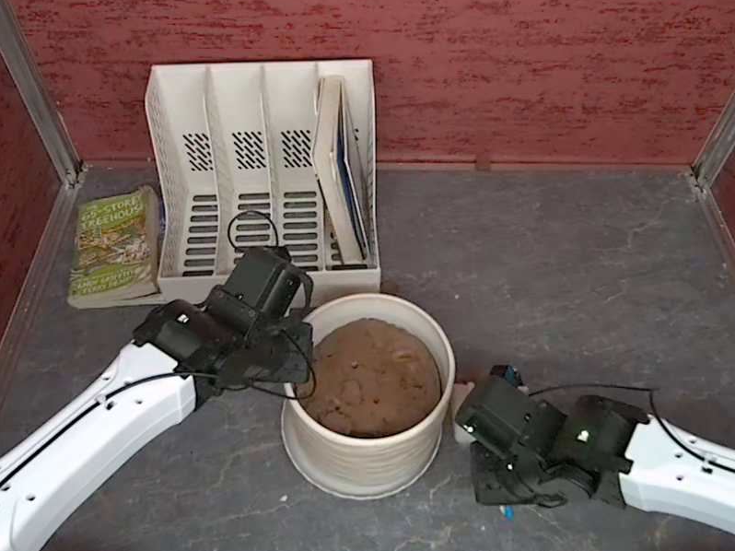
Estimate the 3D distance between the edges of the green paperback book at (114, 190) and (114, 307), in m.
0.217
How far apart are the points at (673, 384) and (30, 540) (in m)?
0.856
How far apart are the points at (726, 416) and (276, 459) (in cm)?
62.9
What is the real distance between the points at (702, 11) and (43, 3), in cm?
100.7
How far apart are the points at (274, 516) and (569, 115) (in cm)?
81.7
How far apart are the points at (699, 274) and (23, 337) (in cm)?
109.3
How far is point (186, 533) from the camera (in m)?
0.835
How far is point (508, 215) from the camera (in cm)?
116.8
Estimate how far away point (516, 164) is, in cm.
127.5
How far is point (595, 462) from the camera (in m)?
0.543
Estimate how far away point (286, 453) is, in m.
0.875
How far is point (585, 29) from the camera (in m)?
1.047
